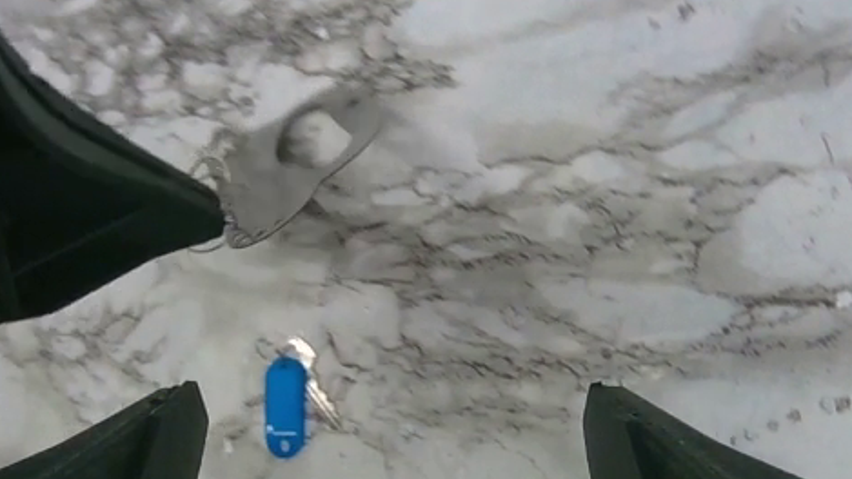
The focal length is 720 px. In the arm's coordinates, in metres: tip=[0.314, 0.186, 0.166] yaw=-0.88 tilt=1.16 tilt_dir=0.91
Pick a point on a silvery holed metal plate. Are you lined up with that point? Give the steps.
Silvery holed metal plate: pixel (264, 189)
Where the gripper would land if it went straight down: (578, 442)
Error right in the image ~ -0.156 m
Error up in the image ~ 0.137 m
Image right, in the arm's axes = (cos(yaw), sin(yaw)) = (cos(-0.88), sin(-0.88)) = (0.637, -0.771)
Image up, in the arm's axes = (-sin(yaw), cos(yaw)) = (0.771, 0.637)
Move = error right * image right + error up * image up = -0.156 * (0.637, -0.771) + 0.137 * (0.771, 0.637) = (0.006, 0.208) m
Target = tip + move = (0.314, 0.186) + (0.006, 0.208) = (0.320, 0.394) m
Distance to move = sqrt(0.006**2 + 0.208**2) = 0.208 m
Lined up (within 0.02 m)? 0.208 >= 0.02, so no
